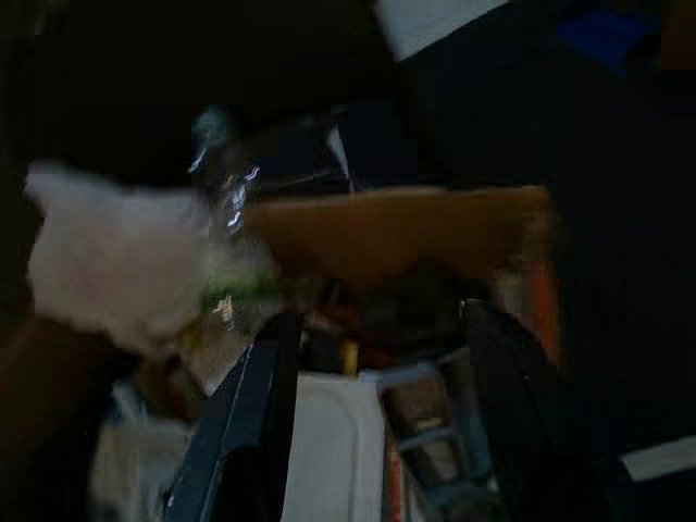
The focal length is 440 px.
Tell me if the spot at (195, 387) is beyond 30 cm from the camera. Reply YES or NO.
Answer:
YES
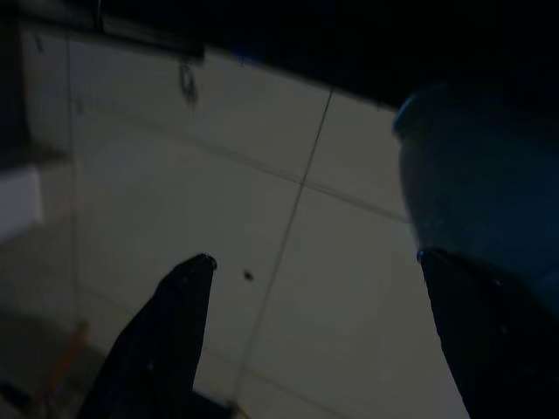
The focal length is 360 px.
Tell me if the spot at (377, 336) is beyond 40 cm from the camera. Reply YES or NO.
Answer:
YES
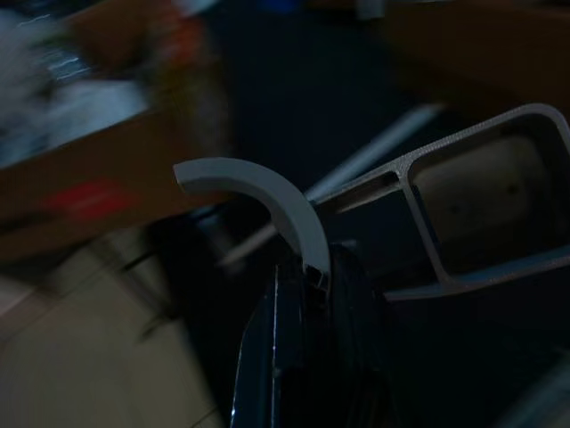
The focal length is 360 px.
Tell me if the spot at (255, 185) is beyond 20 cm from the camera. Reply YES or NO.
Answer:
NO
